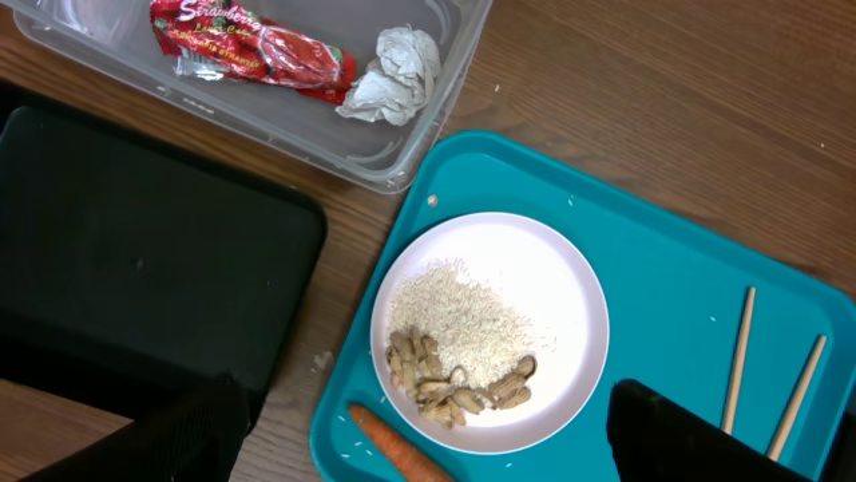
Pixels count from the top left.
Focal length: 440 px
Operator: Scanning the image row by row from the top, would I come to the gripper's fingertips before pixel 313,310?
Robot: no
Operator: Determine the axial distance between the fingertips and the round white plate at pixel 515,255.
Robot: 23.9 centimeters
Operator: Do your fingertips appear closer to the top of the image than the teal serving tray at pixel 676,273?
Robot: no
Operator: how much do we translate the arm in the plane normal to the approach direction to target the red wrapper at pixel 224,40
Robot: left 14.4 centimeters / up 6.6 centimeters
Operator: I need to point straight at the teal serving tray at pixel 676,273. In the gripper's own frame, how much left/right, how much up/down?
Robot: right 21.0 centimeters / down 11.3 centimeters
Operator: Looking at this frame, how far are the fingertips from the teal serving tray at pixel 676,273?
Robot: 34.4 centimeters
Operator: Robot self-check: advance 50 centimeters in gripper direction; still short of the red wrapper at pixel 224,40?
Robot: no
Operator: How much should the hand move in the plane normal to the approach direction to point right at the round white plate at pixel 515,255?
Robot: right 6.9 centimeters / down 9.1 centimeters
